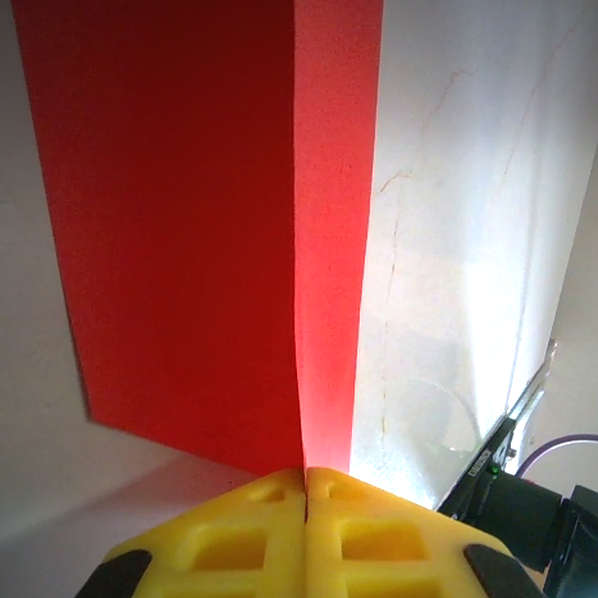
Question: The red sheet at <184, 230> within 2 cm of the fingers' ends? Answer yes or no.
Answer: No.

